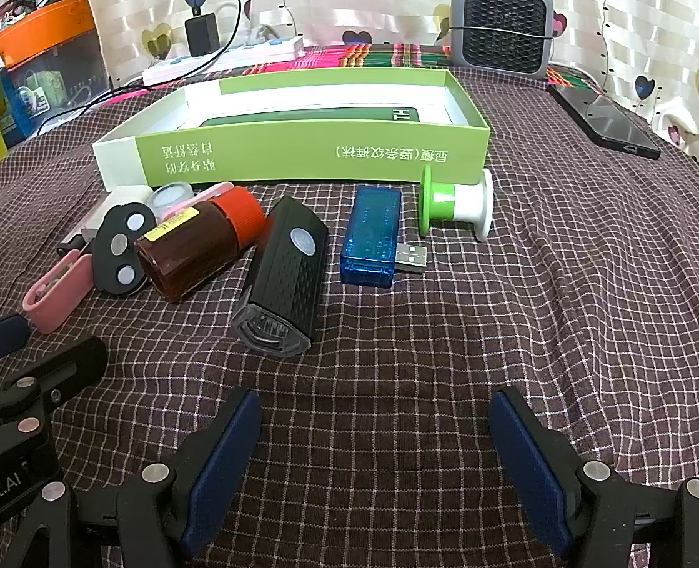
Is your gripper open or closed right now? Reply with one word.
Open
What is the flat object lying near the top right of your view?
It is a dark smartphone lying on the cloth.
Work out whether the dark phone at pixel (606, 123) or the grey fan heater at pixel (503, 23) is the more distant one. Reply in plain English.
From the camera's viewpoint, the farther of the dark phone at pixel (606, 123) and the grey fan heater at pixel (503, 23) is the grey fan heater.
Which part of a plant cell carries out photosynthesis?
The chloroplast
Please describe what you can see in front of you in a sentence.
Several small items, including a brown bottle and a translucent blue USB gadget, sit in front of a green and white box on a dark checked cloth, with gripper jaws in the foreground.
